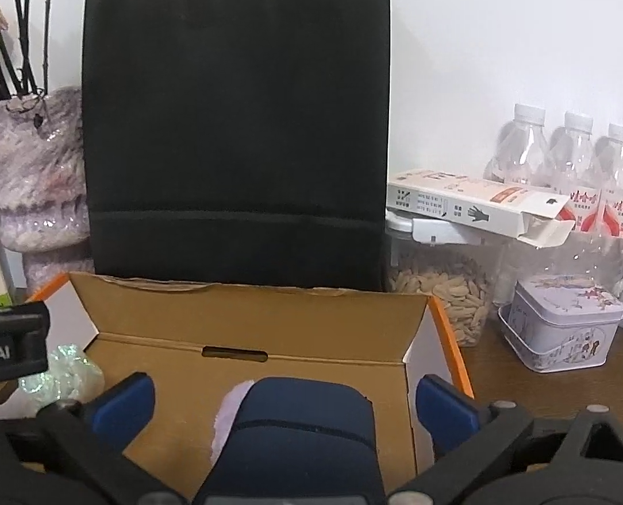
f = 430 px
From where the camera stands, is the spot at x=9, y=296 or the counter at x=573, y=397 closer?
counter at x=573, y=397

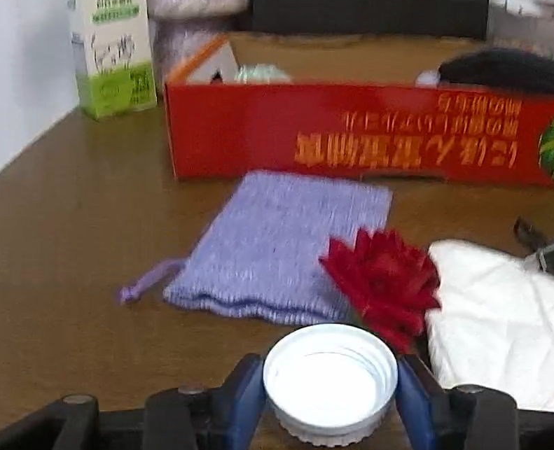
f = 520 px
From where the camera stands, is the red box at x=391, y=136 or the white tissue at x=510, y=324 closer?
white tissue

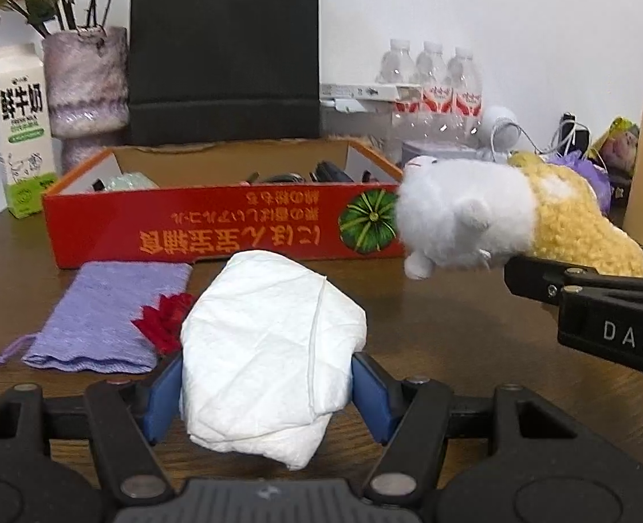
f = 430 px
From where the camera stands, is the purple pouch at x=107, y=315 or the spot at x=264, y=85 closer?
purple pouch at x=107, y=315

